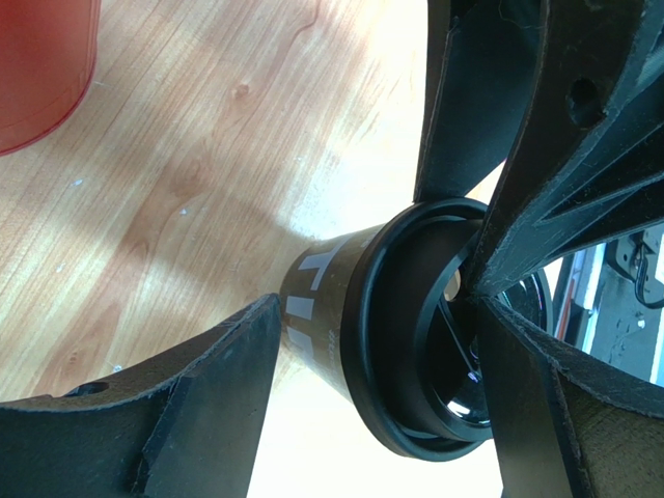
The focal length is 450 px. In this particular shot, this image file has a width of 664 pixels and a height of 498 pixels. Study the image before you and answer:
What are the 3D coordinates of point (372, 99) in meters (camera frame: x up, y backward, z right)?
(0.085, -0.255, 0.024)

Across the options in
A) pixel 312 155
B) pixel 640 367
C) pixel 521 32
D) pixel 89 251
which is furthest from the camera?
pixel 640 367

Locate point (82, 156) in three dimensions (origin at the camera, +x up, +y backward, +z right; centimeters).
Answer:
(3.7, -18.7, -9.8)

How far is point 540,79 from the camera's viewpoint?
0.080 meters

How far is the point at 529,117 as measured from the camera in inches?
3.45

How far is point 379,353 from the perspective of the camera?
0.131 meters

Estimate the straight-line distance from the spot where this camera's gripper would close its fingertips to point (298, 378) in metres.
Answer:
0.093

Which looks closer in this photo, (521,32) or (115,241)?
(521,32)

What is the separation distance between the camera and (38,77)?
13.6 cm

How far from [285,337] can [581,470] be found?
157 mm

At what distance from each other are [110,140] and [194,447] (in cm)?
15.0

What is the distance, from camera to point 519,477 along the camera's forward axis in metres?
0.097

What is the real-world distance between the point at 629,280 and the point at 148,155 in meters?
0.390

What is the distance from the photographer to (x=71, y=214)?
7.25 inches

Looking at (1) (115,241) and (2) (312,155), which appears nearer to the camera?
(1) (115,241)

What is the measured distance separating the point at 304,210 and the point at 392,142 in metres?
0.071

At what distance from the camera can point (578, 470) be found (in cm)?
6.8

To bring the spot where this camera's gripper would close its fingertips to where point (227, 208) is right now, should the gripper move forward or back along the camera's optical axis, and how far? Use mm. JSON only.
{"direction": "forward", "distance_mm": 64}

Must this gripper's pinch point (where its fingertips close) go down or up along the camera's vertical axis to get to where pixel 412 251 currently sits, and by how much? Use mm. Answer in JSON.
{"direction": "up", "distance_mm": 19}

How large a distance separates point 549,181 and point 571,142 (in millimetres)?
12

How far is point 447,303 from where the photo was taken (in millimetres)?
135

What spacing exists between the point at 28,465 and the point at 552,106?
0.094 meters

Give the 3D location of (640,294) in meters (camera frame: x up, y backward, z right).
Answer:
(-0.039, -0.355, 0.264)

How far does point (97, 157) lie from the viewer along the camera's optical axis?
0.189 m

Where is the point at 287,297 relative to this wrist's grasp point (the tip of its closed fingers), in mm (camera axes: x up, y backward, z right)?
(-2, -53, -34)

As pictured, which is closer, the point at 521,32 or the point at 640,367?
the point at 521,32

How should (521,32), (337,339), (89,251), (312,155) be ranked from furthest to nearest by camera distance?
(312,155) → (89,251) → (337,339) → (521,32)
